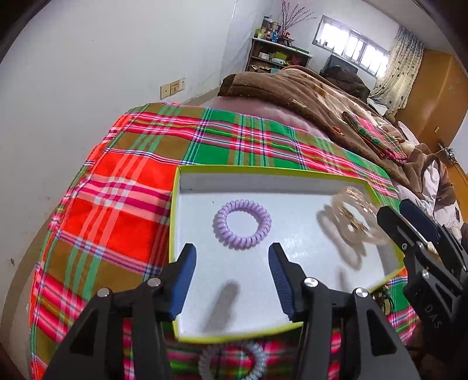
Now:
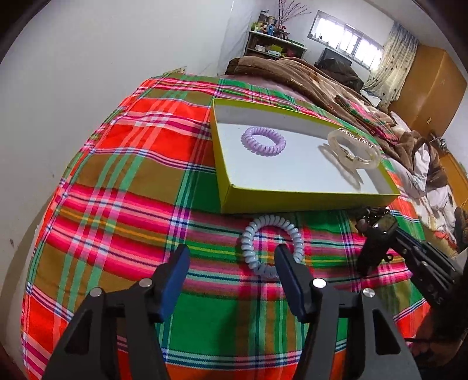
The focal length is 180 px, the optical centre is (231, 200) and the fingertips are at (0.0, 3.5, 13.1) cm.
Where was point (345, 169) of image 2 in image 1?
[347, 242]
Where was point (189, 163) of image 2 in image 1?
[148, 265]
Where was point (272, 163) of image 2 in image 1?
[249, 258]
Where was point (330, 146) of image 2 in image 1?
[333, 208]
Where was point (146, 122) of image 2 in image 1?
[106, 199]
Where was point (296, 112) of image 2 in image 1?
[293, 165]
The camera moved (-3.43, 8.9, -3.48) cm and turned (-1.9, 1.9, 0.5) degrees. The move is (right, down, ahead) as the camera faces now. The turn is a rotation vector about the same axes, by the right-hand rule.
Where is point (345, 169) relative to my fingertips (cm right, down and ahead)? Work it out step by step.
Match in image 1: (347, 242)
Lens distortion: too large to triangulate
Depth by eye ≈ 22.5 cm
Right of the camera ≈ 17.0 cm
Down from the camera ≈ -4.7 cm
Offset = (right, down, depth) - fingertips = (17.0, -4.7, 22.5) - (0.0, 3.5, 13.1) = (17.0, -8.2, 9.4) cm
Between the fingers? no
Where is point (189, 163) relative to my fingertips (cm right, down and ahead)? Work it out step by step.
Match in image 1: (148, 265)
Lens distortion: too large to triangulate
Depth by eye ≈ 16.8 cm
Right of the camera ≈ -4.0 cm
Down from the camera ≈ -3.6 cm
Offset = (right, down, depth) - fingertips = (-4.0, -3.6, 16.8) - (0.0, 3.5, 13.1) = (-4.0, -7.1, 3.7) cm
Between the fingers? no
